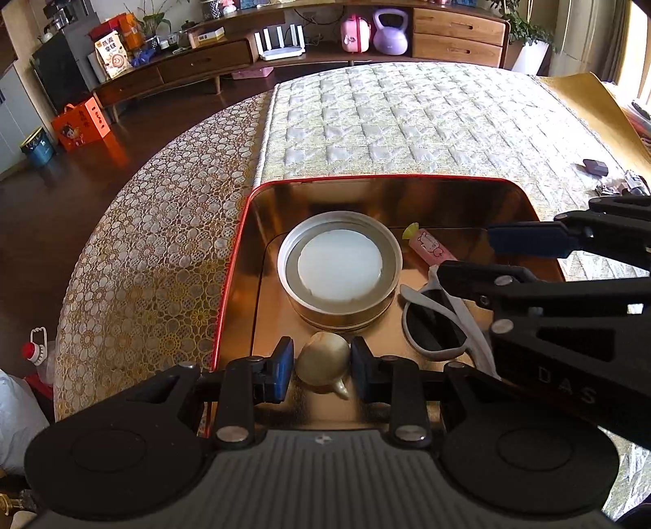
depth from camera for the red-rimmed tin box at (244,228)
~6.7 in

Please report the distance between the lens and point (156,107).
~61.4 in

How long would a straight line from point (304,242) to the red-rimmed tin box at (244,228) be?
~1.7 in

